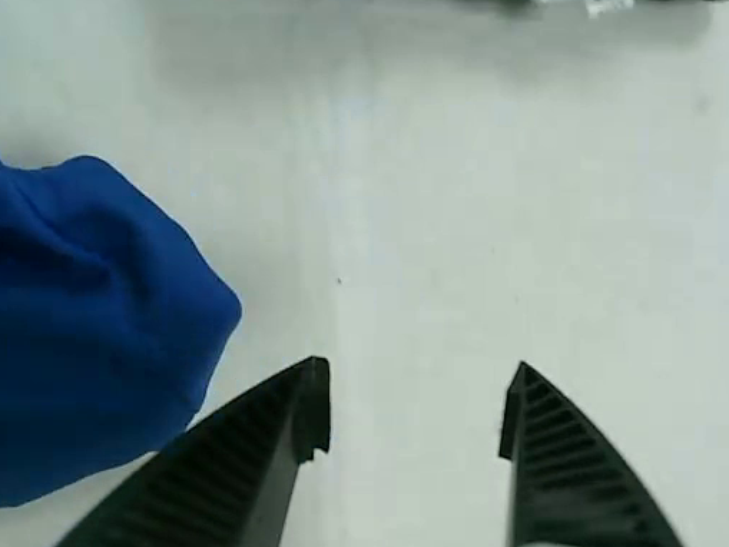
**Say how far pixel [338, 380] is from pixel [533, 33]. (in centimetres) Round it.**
13

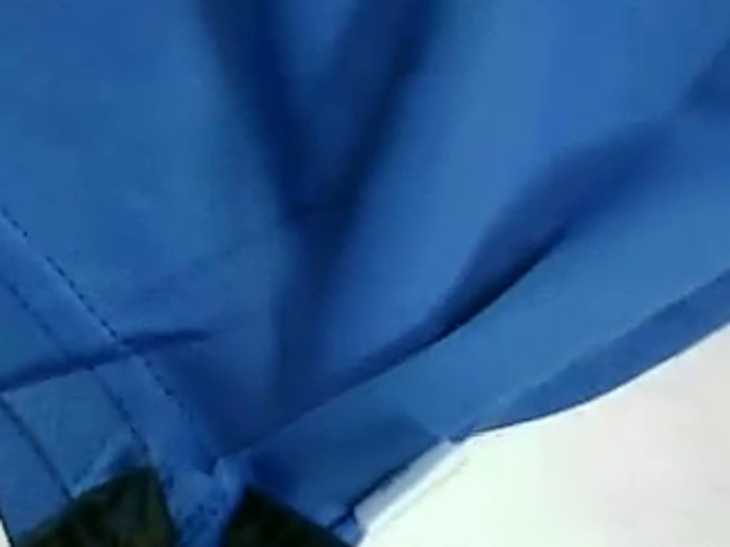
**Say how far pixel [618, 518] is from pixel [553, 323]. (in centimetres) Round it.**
5

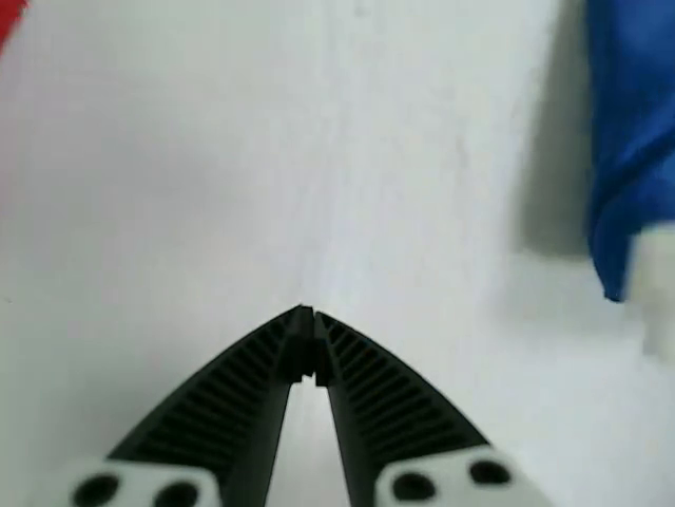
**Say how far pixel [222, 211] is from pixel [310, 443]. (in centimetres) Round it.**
12

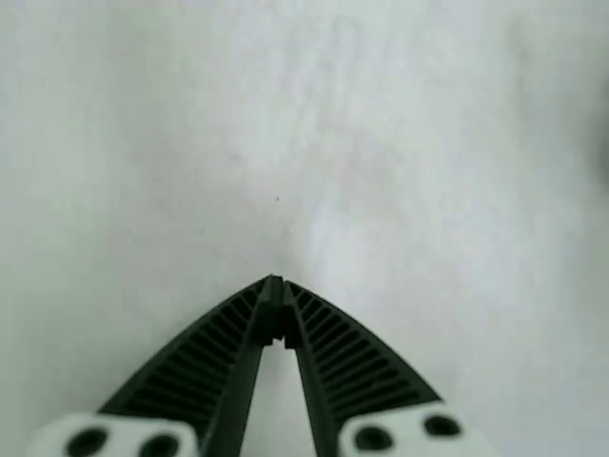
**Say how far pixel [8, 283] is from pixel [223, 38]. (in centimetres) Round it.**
12

